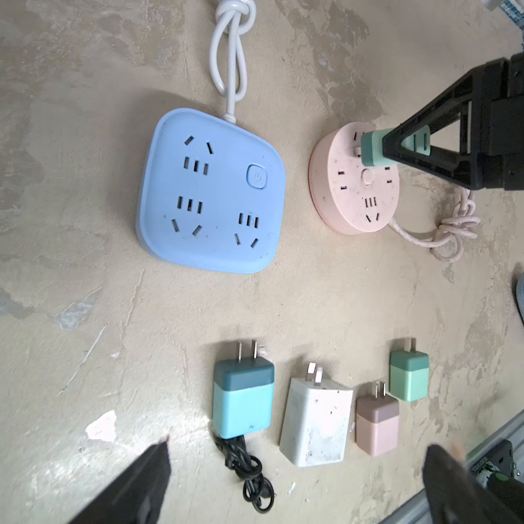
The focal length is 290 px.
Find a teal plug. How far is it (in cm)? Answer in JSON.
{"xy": [242, 395], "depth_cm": 21.3}
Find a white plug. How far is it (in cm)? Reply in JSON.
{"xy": [318, 408], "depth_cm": 24.4}
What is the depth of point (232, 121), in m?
0.210
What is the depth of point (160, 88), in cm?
19.5
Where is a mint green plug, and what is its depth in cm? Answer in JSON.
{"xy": [417, 143], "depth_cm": 22.8}
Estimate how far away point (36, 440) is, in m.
0.169
